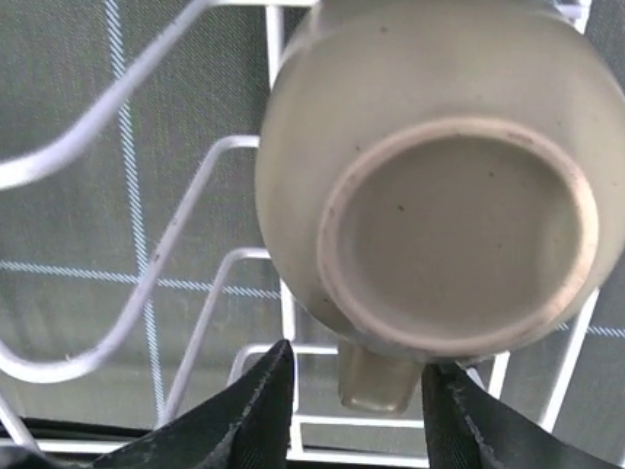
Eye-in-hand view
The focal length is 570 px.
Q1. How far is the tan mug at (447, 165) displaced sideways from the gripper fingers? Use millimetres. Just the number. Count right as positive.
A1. +14

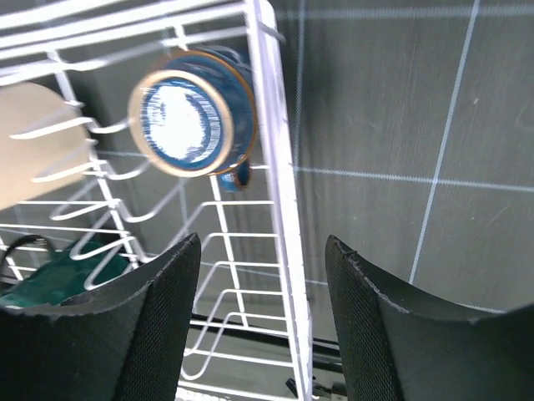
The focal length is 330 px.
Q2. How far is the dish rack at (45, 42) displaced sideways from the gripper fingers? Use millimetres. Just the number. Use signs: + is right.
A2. -184

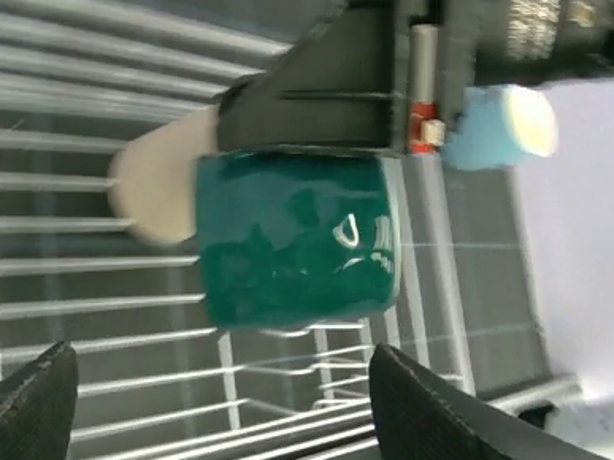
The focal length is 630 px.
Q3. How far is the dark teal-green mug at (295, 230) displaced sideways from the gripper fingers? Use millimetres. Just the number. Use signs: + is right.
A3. +28

